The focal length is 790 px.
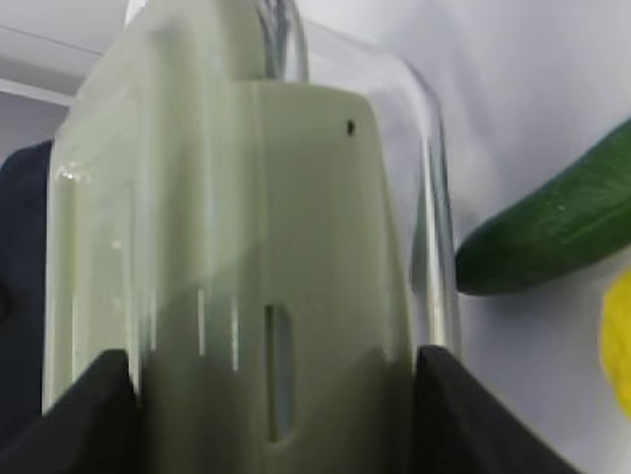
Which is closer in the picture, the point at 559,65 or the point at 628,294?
the point at 628,294

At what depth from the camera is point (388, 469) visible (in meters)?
0.107

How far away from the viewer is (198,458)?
10.2 cm

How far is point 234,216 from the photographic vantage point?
100 millimetres

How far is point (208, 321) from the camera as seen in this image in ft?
0.333

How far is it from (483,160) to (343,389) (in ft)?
1.126

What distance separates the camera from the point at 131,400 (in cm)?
10.6

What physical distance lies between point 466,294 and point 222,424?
33.9 centimetres

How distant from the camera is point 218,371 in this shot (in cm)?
10.0

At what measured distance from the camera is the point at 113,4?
41.24 inches

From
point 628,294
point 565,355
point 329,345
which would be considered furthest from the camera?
point 565,355

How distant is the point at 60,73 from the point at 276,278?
1477 millimetres

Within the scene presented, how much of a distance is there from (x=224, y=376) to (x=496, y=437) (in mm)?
33

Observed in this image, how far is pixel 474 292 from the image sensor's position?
389mm

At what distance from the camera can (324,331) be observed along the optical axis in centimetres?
10.2

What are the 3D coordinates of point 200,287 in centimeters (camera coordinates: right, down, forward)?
(-1.5, 0.7, 10.3)

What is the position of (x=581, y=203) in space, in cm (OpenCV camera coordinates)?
(10.7, -1.3, 32.6)

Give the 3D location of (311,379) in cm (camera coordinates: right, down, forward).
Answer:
(-0.1, 1.8, 10.0)

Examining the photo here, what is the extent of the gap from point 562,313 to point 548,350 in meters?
0.019

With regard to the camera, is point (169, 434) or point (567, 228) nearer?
point (169, 434)

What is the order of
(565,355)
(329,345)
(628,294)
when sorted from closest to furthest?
(329,345)
(628,294)
(565,355)

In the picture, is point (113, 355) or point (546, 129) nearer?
point (113, 355)
